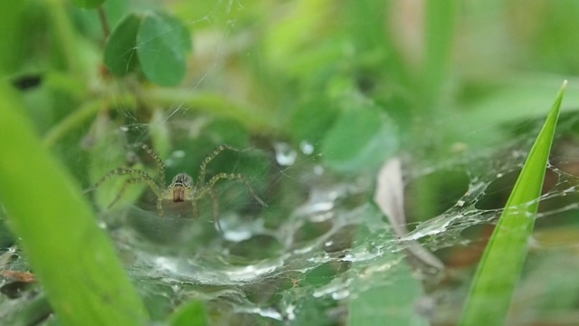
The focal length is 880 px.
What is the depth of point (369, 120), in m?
0.13
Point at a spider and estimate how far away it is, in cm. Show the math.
Location: (178, 185)
Edge pixels: (84, 190), (252, 188)
Size in pixels = sqrt((252 - 84)**2 + (190 - 188)**2) = 168 px
Physical size ~ 2.2 cm
Depth = focal length * physical size / size in pixels = 880 * 2.2 / 168 = 11.5 cm
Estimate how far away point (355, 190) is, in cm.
12.6
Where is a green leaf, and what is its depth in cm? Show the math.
Location: (360, 139)
Edge pixels: (325, 158), (393, 124)
Size in pixels = sqrt((393 - 325)**2 + (158 - 124)**2) = 76 px
Physical size ~ 1.1 cm
Depth = focal length * physical size / size in pixels = 880 * 1.1 / 76 = 12.7 cm
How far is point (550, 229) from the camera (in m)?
0.12
